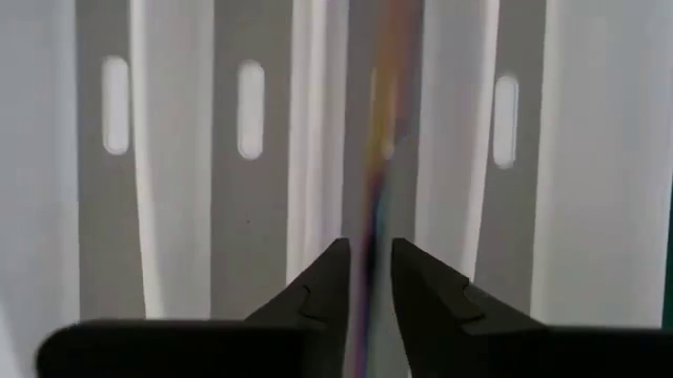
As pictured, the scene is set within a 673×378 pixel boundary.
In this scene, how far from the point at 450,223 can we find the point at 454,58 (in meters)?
0.059

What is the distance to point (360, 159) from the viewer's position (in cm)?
12.1

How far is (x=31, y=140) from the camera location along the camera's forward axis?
0.126 metres

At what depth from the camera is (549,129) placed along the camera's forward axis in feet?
0.406

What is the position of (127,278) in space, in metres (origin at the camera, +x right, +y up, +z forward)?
(-0.087, -0.037, 0.139)

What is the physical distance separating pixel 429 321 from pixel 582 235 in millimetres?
93

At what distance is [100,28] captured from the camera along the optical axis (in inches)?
5.01

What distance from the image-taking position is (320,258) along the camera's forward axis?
87mm

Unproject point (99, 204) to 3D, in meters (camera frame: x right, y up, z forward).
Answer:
(-0.096, -0.006, 0.135)

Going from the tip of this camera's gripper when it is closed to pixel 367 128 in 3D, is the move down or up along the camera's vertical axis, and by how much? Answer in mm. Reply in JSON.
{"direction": "up", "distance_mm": 40}

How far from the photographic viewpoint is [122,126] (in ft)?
0.428

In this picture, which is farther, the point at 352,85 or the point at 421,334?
the point at 352,85

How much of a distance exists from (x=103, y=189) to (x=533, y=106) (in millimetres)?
168

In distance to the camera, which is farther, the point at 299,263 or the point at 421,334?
the point at 299,263

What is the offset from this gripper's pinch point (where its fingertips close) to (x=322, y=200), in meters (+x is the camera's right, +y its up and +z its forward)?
(-0.017, 0.015, 0.014)

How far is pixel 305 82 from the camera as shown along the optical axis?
11.9 centimetres

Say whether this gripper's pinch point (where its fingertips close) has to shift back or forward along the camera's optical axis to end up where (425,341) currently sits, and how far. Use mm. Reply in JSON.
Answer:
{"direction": "back", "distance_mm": 35}

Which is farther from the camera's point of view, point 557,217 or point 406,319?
point 557,217

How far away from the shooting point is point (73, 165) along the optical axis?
132 mm

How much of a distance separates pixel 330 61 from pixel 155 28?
68mm

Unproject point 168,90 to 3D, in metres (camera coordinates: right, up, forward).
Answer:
(-0.062, 0.036, 0.122)

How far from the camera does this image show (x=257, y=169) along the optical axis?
0.125 m

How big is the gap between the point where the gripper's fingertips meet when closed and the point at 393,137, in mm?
40

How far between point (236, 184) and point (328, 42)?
2.39 inches

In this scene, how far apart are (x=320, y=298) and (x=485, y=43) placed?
106 mm
